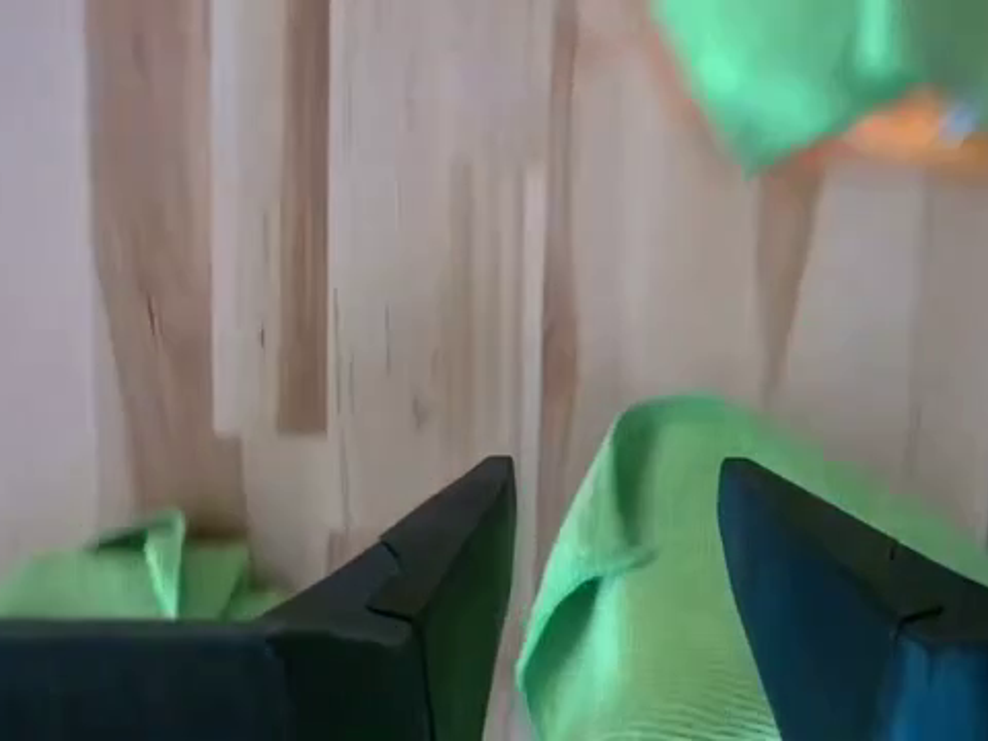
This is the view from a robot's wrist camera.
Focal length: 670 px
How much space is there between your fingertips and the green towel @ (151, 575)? roughly 21.3 cm
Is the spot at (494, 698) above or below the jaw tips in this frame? below
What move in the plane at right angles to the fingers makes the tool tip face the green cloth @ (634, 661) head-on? 0.8 cm right, 7.0 cm down
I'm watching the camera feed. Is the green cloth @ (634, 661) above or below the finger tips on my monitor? below
